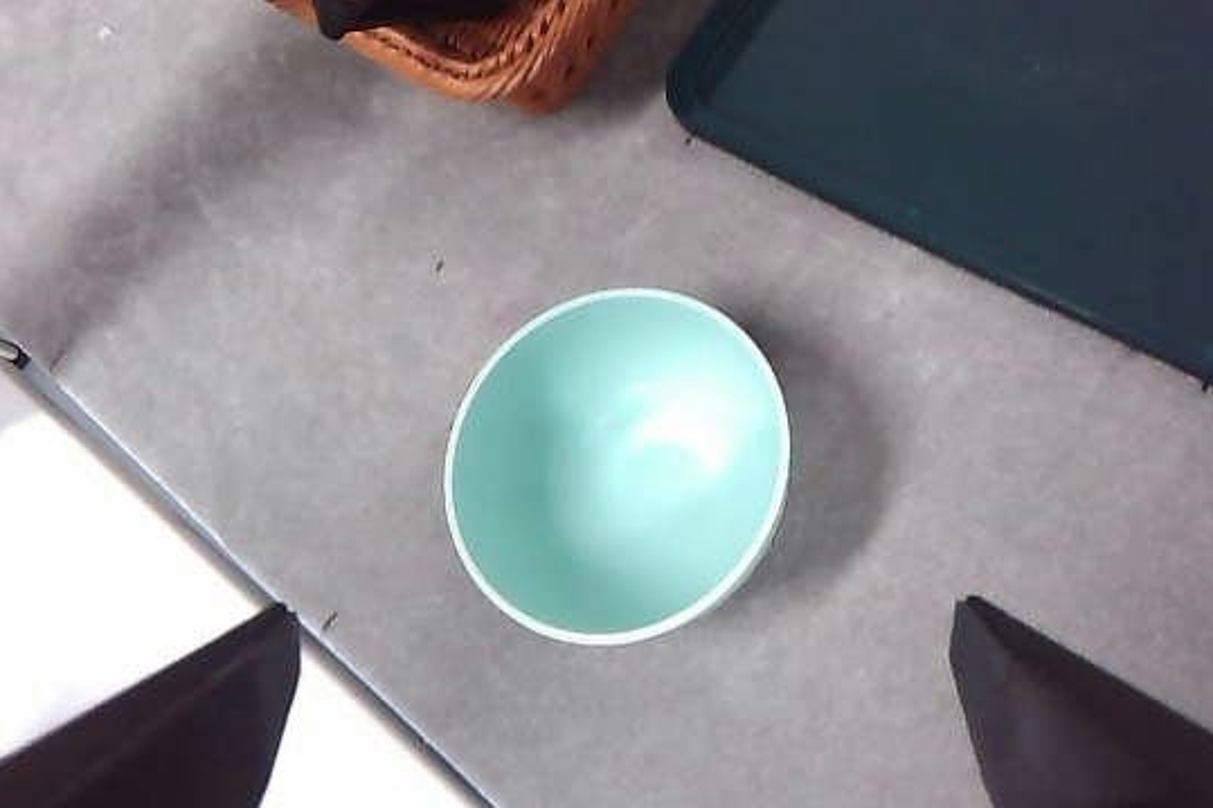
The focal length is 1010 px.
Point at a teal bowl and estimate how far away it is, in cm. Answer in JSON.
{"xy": [615, 482], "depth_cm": 38.4}
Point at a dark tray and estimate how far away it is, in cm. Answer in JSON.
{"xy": [1054, 73], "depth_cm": 37.7}
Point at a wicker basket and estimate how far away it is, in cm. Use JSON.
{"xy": [529, 57], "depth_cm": 39.2}
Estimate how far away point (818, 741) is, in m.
0.33
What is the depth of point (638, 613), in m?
0.33
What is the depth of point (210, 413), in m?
0.47
